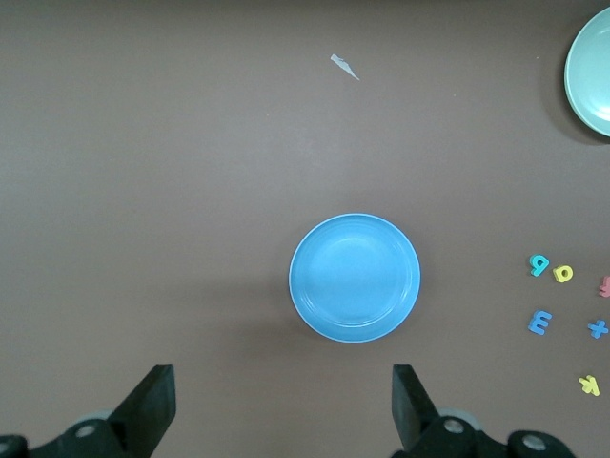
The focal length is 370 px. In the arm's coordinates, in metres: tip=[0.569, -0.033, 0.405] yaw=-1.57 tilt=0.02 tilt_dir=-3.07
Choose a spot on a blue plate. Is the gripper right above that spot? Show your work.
Blue plate: at (353, 278)
Spot straight below the gripper: (301, 248)
Gap right in the picture ≈ 0.080 m
Gap up in the picture ≈ -0.051 m
Picture right, in the arm's axes = (cos(yaw), sin(yaw)) = (cos(-1.57), sin(-1.57)) = (0.001, -1.000)
Picture up, in the arm's axes = (-sin(yaw), cos(yaw)) = (1.000, 0.001)
Move = gap right × picture right + gap up × picture up = 0.080 × (0.001, -1.000) + (-0.051) × (1.000, 0.001) = (-0.051, -0.080) m
Goal = tip + move = (0.569, -0.033) + (-0.051, -0.080) = (0.518, -0.113) m
Distance to move = √((-0.051)² + (-0.080)²) = 0.095 m
Lined up (within 0.02 m)? 0.095 ≥ 0.02, so no
